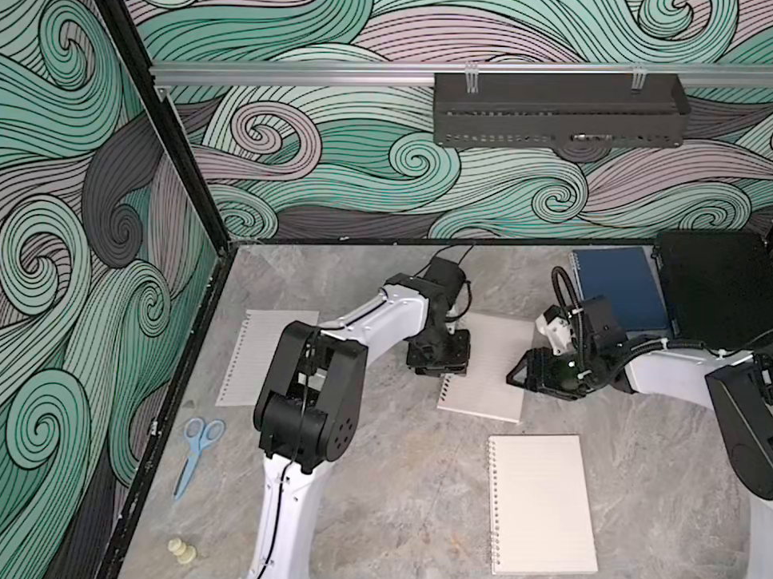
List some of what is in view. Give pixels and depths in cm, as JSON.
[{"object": "small yellow-green object", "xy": [185, 553], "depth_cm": 80.6}, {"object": "near open spiral notebook", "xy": [539, 522], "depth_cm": 85.1}, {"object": "blue handled scissors", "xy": [201, 434], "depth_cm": 94.4}]
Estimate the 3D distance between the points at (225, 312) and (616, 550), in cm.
81.0
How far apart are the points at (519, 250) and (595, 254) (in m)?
0.157
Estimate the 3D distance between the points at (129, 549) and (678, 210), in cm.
114.7
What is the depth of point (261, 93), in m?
1.023
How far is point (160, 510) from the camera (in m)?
0.878
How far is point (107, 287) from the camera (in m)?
0.896
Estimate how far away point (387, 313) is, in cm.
69.4
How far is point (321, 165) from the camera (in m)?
1.135
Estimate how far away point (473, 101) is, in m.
0.951
